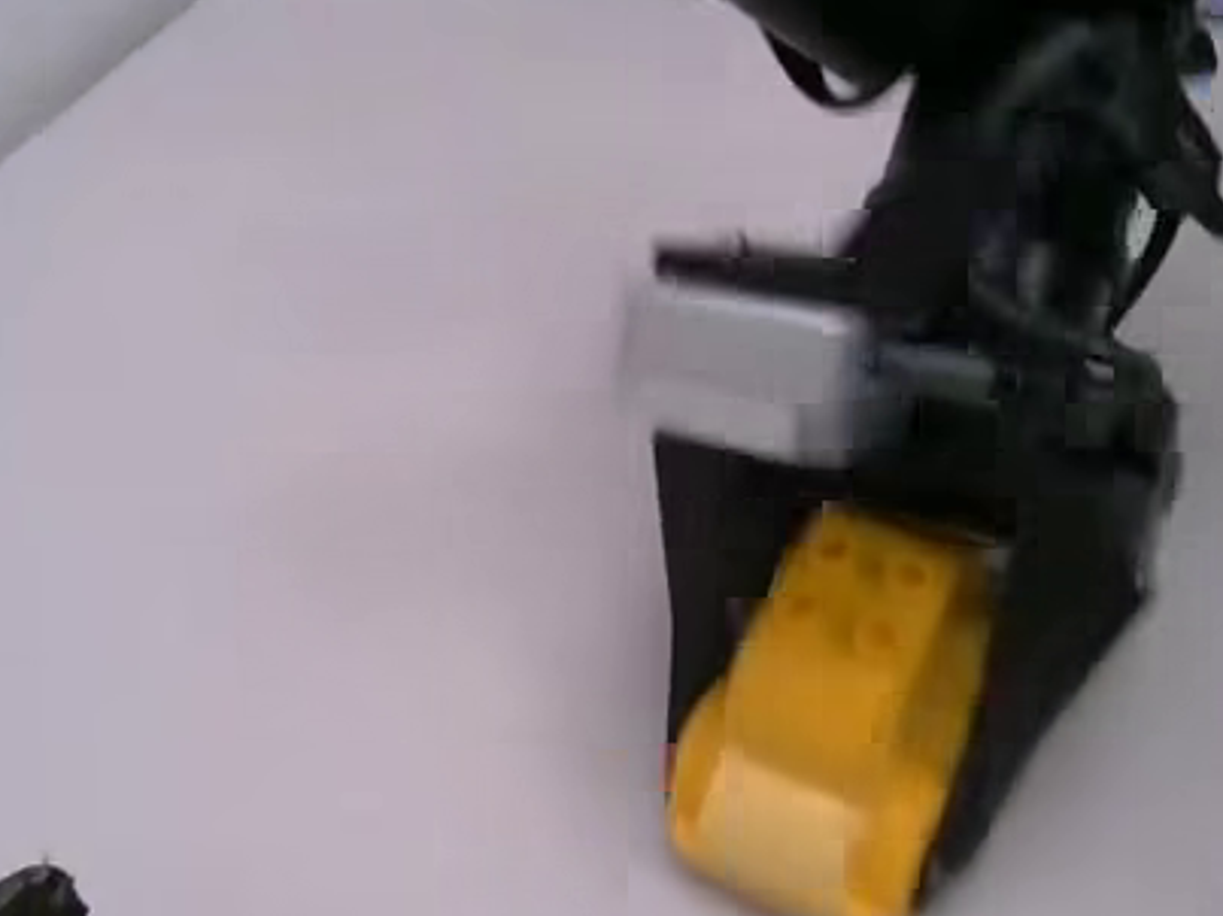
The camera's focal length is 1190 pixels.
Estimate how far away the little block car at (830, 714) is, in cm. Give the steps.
True span ≈ 8.5 cm
Edges: (769, 910), (892, 522)
Apparent span = √((892 - 769)² + (910 - 522)²) = 407 px
Distance = focal length · true span / apparent span = 1190 · 8.5 / 407 = 24.9 cm
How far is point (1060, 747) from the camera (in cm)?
27.8
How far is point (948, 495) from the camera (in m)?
0.245
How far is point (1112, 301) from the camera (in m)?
0.248
